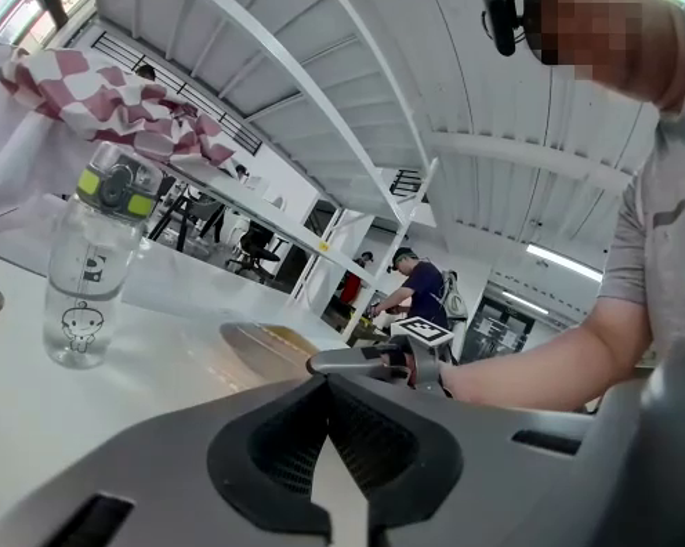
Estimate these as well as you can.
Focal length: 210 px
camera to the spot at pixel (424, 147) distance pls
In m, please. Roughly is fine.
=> 2.11 metres.
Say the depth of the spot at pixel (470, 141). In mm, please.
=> 1791 millimetres.
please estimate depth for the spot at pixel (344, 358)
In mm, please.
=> 214 millimetres.
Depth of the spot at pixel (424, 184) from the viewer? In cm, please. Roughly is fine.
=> 133 centimetres.
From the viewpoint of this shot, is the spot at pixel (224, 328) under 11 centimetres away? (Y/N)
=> N.
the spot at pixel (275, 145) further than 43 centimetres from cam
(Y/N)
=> Y.
